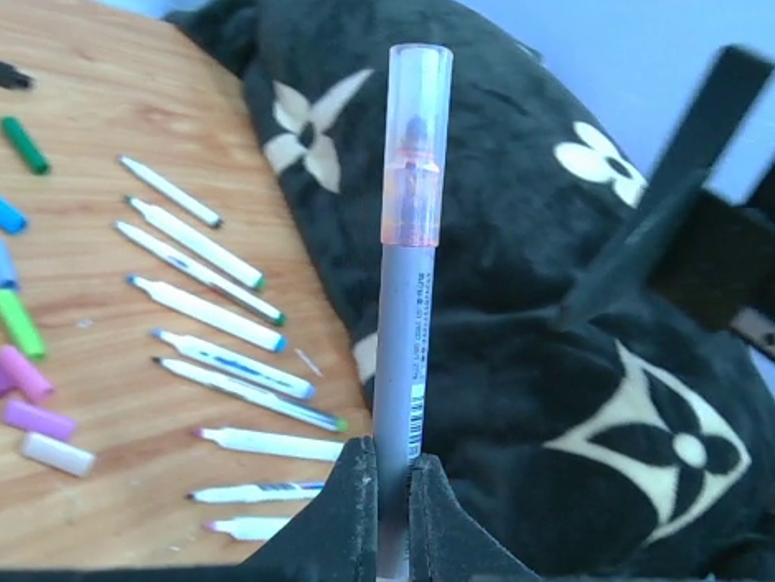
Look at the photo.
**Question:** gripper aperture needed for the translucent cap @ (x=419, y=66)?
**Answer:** 12 mm

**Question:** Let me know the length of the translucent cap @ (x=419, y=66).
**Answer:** 38 mm

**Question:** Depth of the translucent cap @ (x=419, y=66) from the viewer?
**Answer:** 122 mm

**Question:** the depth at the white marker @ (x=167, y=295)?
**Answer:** 411 mm

